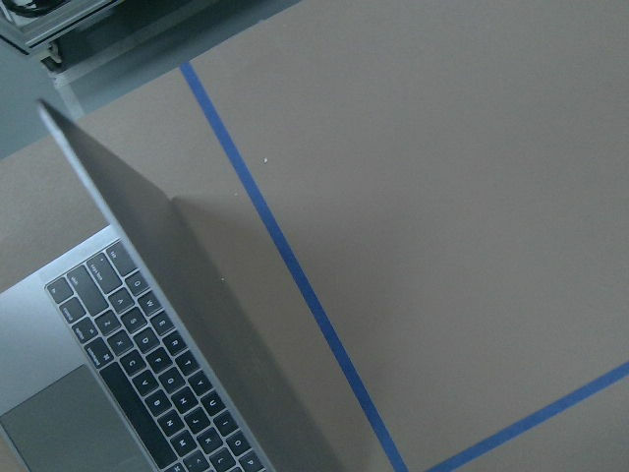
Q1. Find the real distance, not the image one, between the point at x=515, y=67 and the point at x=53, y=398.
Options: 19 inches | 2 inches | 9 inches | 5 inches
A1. 19 inches

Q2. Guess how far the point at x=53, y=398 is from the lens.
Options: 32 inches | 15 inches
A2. 15 inches

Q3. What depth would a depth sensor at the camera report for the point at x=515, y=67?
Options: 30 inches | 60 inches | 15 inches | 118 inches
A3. 15 inches

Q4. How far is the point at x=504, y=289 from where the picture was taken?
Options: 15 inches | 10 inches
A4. 15 inches

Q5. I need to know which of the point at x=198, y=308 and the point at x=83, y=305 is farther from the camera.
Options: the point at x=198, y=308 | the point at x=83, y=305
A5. the point at x=83, y=305

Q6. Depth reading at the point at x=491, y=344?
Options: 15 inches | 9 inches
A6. 15 inches

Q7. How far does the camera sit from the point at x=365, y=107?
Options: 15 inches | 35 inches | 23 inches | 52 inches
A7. 15 inches

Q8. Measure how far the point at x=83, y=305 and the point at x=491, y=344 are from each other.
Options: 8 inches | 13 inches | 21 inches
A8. 13 inches

